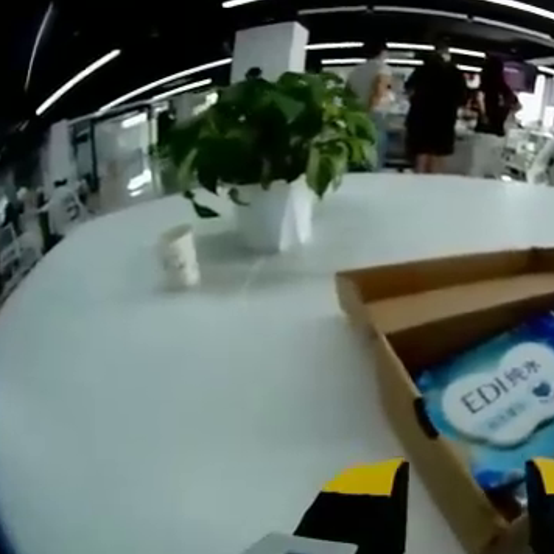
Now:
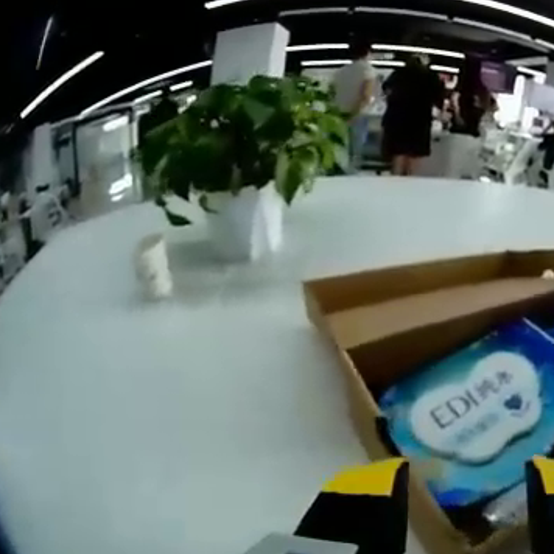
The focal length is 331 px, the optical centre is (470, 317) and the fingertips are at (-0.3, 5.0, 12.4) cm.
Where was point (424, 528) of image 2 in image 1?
[455, 510]
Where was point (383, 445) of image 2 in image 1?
[421, 427]
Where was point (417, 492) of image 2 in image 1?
[455, 472]
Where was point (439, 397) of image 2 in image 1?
[470, 384]
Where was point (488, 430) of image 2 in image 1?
[517, 416]
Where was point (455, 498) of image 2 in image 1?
[486, 480]
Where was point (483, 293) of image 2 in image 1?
[512, 286]
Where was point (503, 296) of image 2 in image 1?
[531, 289]
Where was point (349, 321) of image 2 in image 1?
[386, 309]
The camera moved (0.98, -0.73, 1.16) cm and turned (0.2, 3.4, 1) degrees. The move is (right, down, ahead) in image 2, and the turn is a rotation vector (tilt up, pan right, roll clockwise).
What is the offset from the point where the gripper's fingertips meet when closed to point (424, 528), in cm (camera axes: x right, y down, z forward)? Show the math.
Same point in image 1: (455, 510)
Lens distortion: too large to triangulate
Depth by eye ≈ 16.4 cm
Right of the camera ≈ -2.7 cm
Down from the camera ≈ 12.4 cm
From the fingertips = (right, down, depth) - fingertips = (-2.7, 12.4, 16.4) - (-0.3, 5.0, 12.4) = (-2.4, 7.4, 4.0) cm
Between the fingers? no
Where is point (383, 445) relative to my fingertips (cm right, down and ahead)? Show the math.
Same point in image 1: (421, 427)
Lens distortion: too large to triangulate
Depth by eye ≈ 17.3 cm
Right of the camera ≈ -4.9 cm
Down from the camera ≈ 7.3 cm
From the fingertips = (right, down, depth) - fingertips = (-4.9, 7.3, 17.3) - (-0.3, 5.0, 12.4) = (-4.6, 2.3, 4.9) cm
Between the fingers? no
